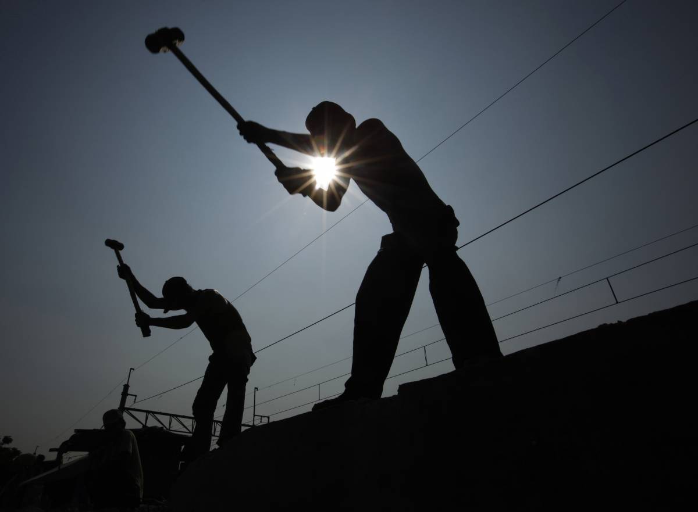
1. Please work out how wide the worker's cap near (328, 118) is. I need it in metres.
0.16
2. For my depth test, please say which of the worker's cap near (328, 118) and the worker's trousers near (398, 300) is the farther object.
worker's cap
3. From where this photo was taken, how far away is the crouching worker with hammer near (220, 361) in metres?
3.87
